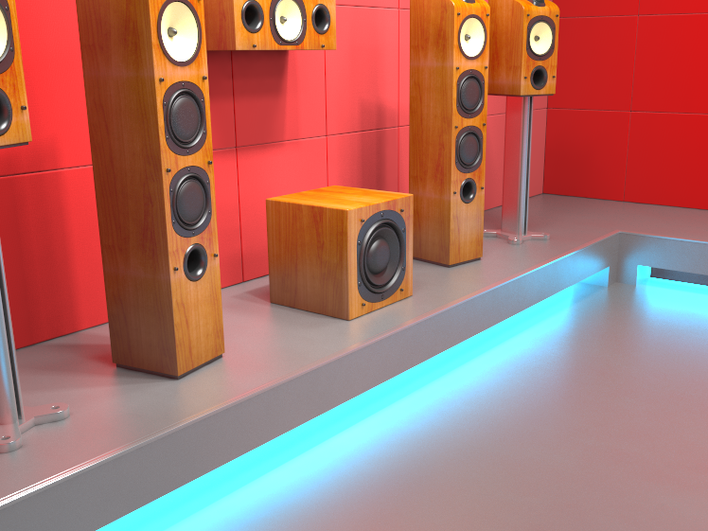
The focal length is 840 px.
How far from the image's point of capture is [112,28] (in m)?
2.04

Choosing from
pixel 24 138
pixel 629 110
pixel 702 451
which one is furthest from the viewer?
pixel 629 110

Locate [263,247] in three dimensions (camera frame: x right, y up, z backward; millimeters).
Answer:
(-343, 67, -3208)

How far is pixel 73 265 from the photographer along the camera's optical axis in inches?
101

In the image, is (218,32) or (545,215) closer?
(218,32)

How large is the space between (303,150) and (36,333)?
1277 millimetres

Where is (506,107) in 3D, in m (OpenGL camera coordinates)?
(0.68, 0.70, -3.75)

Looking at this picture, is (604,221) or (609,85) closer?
(604,221)

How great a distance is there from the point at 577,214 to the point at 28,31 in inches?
115

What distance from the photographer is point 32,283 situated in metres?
2.47

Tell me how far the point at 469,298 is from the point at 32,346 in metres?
1.42

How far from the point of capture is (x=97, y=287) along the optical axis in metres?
2.64

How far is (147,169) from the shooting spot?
2.09 metres

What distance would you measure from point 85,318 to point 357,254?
2.85 ft

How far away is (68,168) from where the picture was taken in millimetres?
2511

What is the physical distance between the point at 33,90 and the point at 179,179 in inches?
23.4

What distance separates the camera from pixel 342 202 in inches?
107

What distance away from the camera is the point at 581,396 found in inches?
106

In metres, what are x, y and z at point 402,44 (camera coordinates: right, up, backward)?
(0.21, 0.97, -3.72)

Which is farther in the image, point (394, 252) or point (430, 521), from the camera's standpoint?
point (394, 252)

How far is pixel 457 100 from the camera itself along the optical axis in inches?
125

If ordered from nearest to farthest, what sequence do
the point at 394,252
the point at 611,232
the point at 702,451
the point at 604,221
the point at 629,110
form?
the point at 702,451, the point at 394,252, the point at 611,232, the point at 604,221, the point at 629,110

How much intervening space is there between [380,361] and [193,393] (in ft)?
2.09
